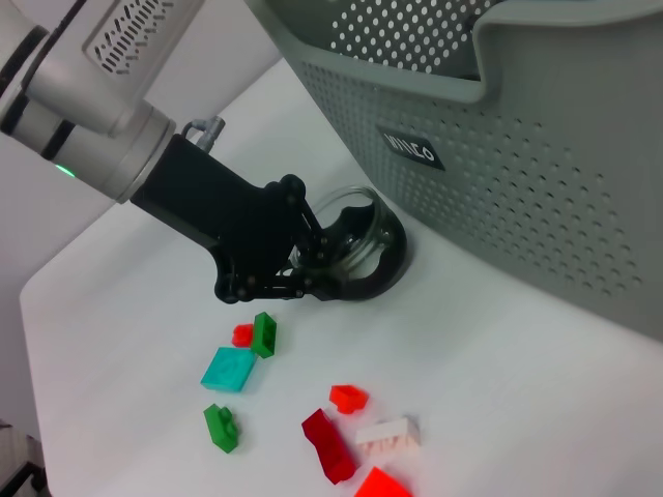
**Setting something down next to the separate tiny red block at <350, 399> but not between the separate tiny red block at <350, 399> and the teal block at <226, 375>, which side of the separate tiny red block at <350, 399> should it go, left or right?
a) right
b) left**
a)

**If the teal block at <226, 375> tows the separate tiny red block at <350, 399> behind it, which way is the pair heading in the image, left or right?
a) right
b) left**
b)

